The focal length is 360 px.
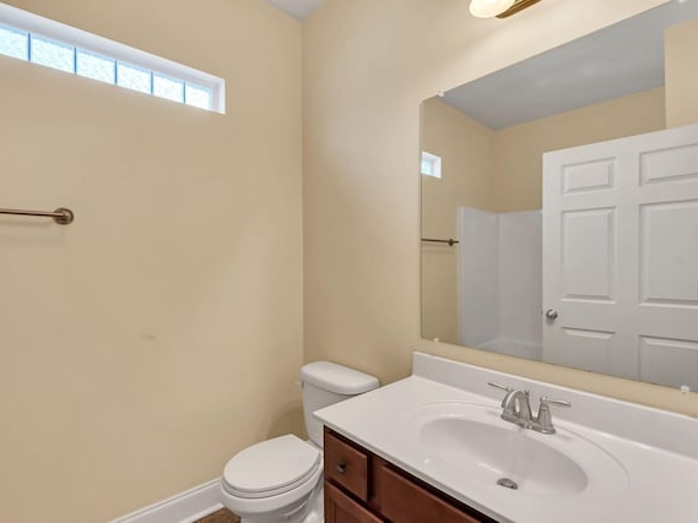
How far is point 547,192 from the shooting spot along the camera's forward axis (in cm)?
120

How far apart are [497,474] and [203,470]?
1.40 m

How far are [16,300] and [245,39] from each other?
1580 mm

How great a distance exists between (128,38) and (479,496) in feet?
6.65

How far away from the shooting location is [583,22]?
1109 millimetres

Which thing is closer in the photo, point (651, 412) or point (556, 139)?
point (651, 412)

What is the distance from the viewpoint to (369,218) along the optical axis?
1734 millimetres

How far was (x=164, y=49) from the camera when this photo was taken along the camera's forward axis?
162 cm

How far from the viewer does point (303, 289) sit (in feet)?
7.04

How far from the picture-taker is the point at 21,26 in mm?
1344

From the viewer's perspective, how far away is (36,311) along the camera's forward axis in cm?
133

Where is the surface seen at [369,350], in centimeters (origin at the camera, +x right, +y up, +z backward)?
(10, -43, -175)

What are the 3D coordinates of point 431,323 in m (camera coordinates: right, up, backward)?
(0.34, -0.26, -1.52)

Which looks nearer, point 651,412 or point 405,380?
point 651,412

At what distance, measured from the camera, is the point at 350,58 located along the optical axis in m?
1.81

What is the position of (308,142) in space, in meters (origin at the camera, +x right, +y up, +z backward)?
(-0.23, 0.68, -2.08)

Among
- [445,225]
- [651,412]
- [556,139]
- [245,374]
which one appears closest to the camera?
[651,412]

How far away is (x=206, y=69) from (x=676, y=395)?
7.06ft

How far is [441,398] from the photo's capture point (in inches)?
51.2

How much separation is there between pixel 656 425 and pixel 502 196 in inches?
30.8

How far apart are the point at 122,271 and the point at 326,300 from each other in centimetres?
98

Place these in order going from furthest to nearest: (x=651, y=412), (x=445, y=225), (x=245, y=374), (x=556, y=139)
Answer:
1. (x=245, y=374)
2. (x=445, y=225)
3. (x=556, y=139)
4. (x=651, y=412)

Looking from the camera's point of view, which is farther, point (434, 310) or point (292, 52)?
point (292, 52)
